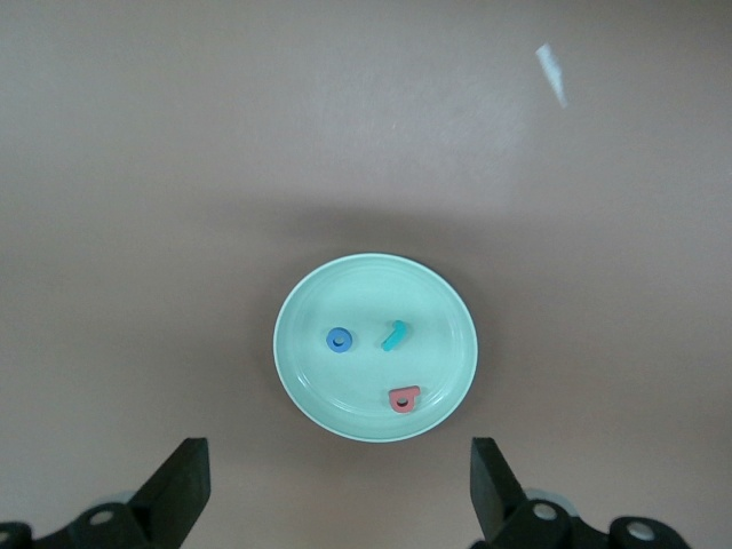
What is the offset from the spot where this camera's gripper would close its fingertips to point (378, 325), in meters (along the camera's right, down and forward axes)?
(0.019, -0.016, 0.281)

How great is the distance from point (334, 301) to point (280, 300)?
0.185 feet

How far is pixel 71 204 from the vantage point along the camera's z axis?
442 mm

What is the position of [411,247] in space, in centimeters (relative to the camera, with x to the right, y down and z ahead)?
(4.0, -3.1, 42.8)

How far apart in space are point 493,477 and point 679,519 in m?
0.52

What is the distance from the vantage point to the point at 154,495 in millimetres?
114

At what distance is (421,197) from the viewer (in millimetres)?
415

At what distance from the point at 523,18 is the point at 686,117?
165 millimetres

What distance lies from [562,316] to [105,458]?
53.8 cm

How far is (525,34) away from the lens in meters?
0.37

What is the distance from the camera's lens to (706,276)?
41.3 cm

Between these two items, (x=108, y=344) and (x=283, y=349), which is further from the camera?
(x=108, y=344)

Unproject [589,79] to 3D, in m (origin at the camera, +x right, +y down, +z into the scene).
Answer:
(0.189, -0.172, 0.378)

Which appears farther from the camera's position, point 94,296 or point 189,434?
point 189,434

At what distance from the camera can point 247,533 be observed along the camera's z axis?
1.745 feet

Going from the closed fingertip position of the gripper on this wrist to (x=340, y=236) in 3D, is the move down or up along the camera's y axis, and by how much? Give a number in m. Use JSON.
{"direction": "up", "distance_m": 0.104}

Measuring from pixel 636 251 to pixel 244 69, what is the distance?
0.40 meters

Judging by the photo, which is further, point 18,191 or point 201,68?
point 18,191

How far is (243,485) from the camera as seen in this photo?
1.686 feet

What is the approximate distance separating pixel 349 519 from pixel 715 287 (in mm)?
456

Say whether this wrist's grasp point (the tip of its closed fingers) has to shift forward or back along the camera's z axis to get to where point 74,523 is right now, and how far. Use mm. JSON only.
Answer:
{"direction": "back", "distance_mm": 62}

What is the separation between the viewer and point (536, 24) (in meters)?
0.37

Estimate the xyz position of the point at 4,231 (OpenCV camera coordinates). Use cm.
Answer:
(-37.9, -5.0, 45.5)

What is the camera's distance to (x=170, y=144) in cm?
41.9

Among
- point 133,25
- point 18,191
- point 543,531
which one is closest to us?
point 543,531

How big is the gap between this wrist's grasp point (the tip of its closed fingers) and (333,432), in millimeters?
341

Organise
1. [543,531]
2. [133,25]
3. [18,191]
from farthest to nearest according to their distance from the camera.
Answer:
[18,191]
[133,25]
[543,531]
